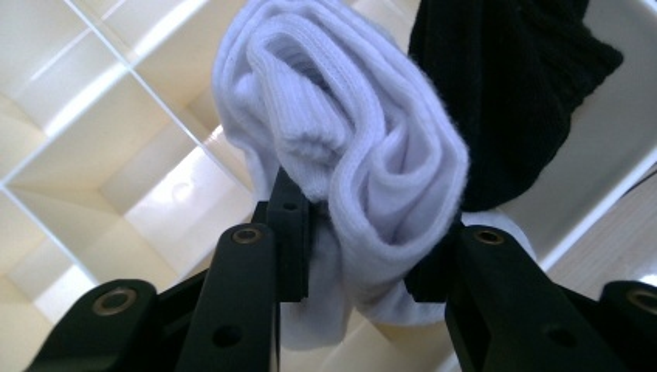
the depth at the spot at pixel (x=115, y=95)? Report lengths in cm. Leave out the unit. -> 11.8
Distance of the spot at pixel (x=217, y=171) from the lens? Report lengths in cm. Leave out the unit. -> 15.9
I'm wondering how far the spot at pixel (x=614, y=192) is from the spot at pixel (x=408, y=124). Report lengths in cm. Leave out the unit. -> 5.9
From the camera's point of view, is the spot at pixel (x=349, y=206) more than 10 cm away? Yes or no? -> No
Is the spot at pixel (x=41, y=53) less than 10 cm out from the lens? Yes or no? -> No
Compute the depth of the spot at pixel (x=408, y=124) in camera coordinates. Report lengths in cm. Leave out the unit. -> 7.9
